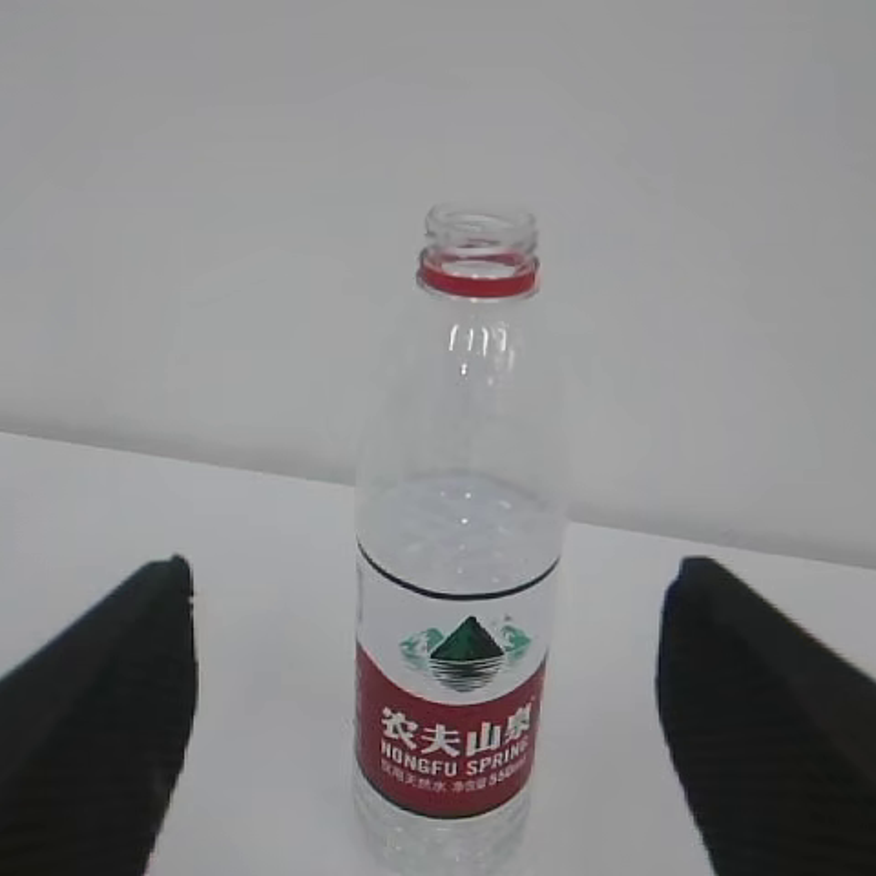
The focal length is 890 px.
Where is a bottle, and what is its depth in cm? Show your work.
Pixel: (460, 466)
Edge pixels: (358, 539), (560, 540)
Size in pixels = sqrt((560 - 358)^2 + (540 - 539)^2) = 202 px
Physical size: about 6.0 cm
Distance = focal length * physical size / size in pixels = 890 * 6.0 / 202 = 26.4 cm
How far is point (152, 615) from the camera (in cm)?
10.0
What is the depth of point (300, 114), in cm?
44.1
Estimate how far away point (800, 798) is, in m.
0.081
